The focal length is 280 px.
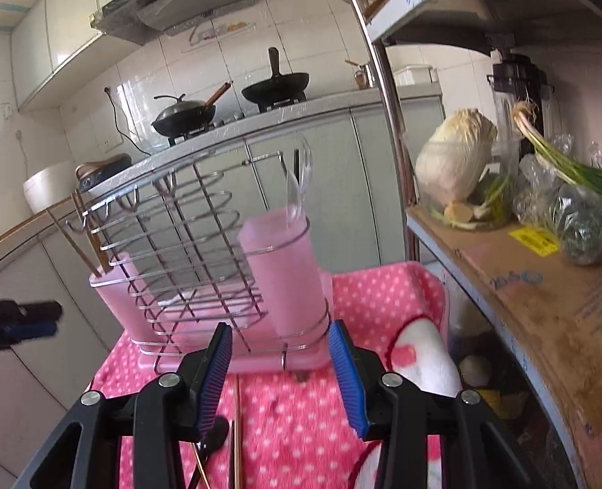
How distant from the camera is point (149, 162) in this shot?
92.9 cm

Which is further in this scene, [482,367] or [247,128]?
[247,128]

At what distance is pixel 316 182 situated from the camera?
1.004 m

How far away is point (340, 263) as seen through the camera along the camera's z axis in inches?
45.54

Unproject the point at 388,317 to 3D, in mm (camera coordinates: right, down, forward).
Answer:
(107, 86, 313)

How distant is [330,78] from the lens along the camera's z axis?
1309 millimetres

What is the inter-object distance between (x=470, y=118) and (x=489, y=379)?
56.1 centimetres

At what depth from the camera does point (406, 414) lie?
0.061 m

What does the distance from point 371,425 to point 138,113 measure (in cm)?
181.8

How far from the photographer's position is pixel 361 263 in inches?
45.67

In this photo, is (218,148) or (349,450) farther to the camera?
(218,148)

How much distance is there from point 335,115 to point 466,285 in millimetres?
772

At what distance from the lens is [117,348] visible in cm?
37.1

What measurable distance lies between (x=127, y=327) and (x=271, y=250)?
0.764 ft

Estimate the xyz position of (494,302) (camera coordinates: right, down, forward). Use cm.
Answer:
(22.9, 6.4, 25.9)

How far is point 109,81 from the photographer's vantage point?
3.926ft

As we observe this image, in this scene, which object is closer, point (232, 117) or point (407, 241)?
point (407, 241)
